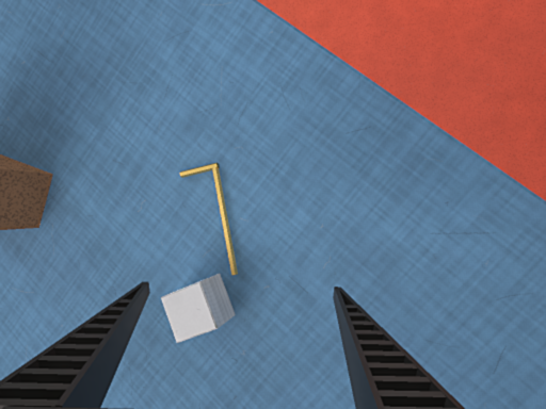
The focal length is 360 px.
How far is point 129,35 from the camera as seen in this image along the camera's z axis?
240 mm

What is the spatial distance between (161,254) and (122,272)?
33 mm

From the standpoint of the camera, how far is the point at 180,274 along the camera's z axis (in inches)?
8.97

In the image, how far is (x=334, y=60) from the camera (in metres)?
0.202

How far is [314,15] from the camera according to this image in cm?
109.2

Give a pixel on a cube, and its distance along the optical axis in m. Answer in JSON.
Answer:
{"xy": [198, 308], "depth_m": 0.195}

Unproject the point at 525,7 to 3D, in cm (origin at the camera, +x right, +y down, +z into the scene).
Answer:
(66.2, -51.6, 93.9)

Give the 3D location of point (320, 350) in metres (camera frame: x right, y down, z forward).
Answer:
(0.027, 0.083, 0.203)

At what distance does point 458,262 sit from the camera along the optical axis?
0.184 meters

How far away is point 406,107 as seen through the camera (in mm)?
192

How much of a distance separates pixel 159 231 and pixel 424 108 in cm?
96.4

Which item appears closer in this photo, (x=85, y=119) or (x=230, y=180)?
(x=230, y=180)

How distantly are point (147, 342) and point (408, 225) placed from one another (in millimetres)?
179

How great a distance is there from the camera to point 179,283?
8.98 inches

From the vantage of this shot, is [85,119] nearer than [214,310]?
No

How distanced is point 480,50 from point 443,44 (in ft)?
0.317

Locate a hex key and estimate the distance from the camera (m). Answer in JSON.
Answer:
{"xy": [221, 205], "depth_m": 0.217}

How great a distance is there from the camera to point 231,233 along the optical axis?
0.219 m

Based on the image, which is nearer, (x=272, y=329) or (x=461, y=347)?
(x=461, y=347)
